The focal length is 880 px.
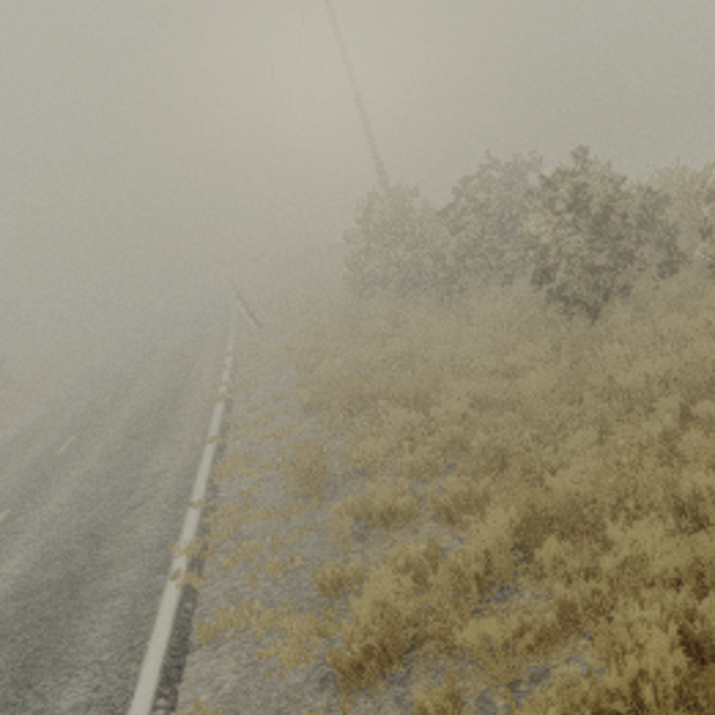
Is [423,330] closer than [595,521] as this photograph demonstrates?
No

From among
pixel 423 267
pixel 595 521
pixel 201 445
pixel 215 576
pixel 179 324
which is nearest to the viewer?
pixel 595 521

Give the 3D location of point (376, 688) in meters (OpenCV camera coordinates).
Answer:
(0.22, 2.41, 7.16)

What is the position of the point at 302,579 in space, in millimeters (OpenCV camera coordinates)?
(-468, 2190, 9777)

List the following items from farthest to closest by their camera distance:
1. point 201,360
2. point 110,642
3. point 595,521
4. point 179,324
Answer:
point 179,324 → point 201,360 → point 110,642 → point 595,521

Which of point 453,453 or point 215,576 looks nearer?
point 215,576

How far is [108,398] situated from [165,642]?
19.8 meters

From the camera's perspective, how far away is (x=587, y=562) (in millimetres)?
7264

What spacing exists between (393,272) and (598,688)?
20.8 m

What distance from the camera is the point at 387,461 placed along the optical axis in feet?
40.8

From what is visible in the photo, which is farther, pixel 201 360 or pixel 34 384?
pixel 34 384

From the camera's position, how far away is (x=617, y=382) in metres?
10.6

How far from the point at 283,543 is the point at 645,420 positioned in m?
4.41

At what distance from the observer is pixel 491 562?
7.87 metres

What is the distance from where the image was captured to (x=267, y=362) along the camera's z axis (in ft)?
80.4

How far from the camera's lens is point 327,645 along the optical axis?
8.19m

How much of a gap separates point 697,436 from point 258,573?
4.97 metres

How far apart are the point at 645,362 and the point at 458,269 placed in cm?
1152

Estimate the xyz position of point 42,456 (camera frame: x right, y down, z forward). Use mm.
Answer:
(-6938, 2001, 22267)

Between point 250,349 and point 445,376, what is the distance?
14.7 meters
